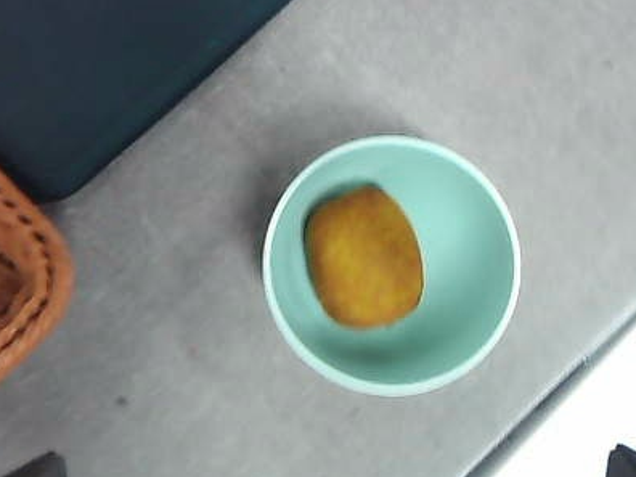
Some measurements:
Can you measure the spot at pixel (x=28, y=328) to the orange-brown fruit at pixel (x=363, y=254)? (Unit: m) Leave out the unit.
0.154
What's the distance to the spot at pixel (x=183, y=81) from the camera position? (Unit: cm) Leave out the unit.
40.2
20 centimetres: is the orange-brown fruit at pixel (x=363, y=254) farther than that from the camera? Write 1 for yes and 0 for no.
1
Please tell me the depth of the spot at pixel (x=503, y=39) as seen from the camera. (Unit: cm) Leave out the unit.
41.5
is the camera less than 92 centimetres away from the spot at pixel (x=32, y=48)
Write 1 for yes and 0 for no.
1
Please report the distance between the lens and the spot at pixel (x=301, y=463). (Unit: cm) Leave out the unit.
37.6
